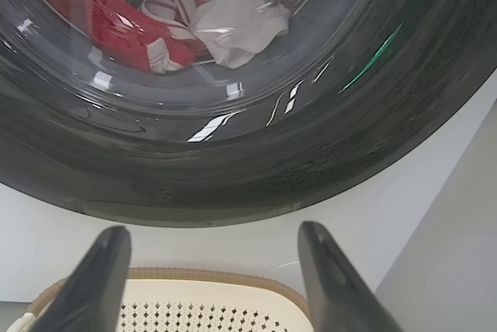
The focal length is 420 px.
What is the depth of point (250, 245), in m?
0.484
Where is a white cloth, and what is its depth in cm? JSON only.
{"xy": [241, 19], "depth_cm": 40.9}
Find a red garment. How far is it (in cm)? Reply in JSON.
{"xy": [134, 39], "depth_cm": 39.8}
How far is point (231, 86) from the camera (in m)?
0.372
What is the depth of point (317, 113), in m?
0.332
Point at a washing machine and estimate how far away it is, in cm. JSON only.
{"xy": [22, 121], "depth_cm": 32.8}
